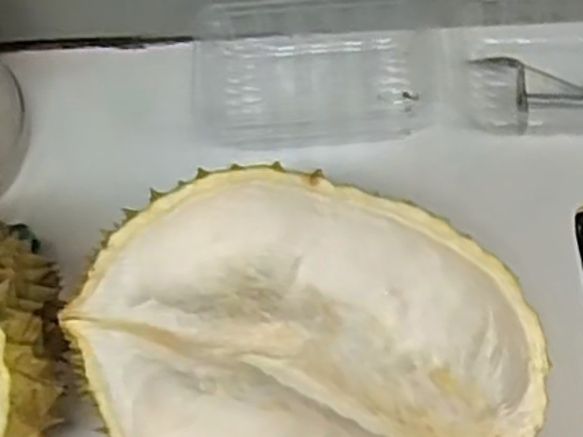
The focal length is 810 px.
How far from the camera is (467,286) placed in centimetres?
48.0

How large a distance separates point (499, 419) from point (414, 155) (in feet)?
0.744

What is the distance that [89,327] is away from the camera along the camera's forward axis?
1.332ft

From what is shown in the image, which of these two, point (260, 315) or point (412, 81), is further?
point (412, 81)

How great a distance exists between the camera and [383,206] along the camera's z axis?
467 millimetres

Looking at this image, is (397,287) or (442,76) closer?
(397,287)

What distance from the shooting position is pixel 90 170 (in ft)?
2.036

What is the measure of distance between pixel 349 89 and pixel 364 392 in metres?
0.286

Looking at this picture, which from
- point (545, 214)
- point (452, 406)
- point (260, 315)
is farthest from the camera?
point (545, 214)

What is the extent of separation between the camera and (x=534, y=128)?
607mm

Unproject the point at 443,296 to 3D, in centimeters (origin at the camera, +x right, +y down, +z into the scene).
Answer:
(9.3, 4.7, 48.9)

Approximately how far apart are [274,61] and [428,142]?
0.138m

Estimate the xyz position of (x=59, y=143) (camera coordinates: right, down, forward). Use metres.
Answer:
(-0.171, -0.055, 0.626)

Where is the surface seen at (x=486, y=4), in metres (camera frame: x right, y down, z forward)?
(0.160, -0.175, 0.663)

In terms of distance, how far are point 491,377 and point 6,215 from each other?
35.3cm

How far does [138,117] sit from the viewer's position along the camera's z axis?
0.637 m

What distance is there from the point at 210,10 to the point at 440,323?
0.998ft

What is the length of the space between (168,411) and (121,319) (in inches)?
2.69

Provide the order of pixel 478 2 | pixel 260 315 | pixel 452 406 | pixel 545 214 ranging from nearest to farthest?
pixel 260 315
pixel 452 406
pixel 545 214
pixel 478 2

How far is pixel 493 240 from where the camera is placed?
22.84 inches

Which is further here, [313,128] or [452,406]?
[313,128]

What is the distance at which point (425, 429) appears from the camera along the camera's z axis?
1.427ft

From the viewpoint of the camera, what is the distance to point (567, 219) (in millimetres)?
575
